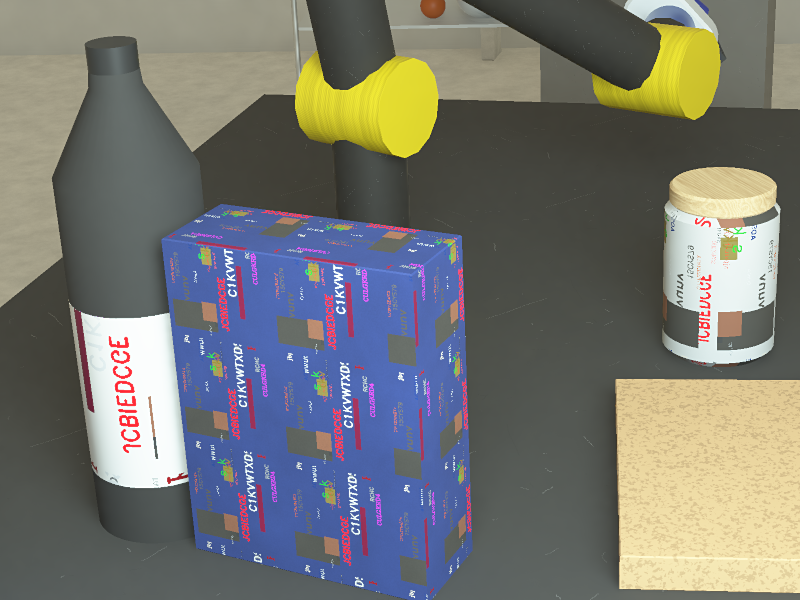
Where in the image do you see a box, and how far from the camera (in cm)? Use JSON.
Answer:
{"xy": [324, 395], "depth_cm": 89.9}

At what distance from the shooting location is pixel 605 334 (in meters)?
1.260

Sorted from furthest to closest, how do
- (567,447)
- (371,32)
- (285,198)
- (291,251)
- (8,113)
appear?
(8,113) → (285,198) → (371,32) → (567,447) → (291,251)

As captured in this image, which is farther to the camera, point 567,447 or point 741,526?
point 567,447

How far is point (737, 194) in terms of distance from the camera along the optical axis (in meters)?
1.152

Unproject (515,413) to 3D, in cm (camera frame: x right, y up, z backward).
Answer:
(8.3, -8.2, -114.2)

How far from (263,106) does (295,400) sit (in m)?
1.055

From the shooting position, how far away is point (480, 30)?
4.667 metres

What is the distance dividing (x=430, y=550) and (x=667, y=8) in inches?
29.79

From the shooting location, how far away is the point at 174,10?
4763mm

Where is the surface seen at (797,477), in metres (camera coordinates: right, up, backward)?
(0.249, -0.111, -0.993)

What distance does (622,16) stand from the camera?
1329 millimetres

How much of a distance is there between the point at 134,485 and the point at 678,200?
1.484ft

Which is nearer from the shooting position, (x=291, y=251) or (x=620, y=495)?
(x=291, y=251)

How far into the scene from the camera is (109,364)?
3.134ft

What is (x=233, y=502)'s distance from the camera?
0.962m

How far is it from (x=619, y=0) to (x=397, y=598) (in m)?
1.481

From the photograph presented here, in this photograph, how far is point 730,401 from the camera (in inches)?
43.02
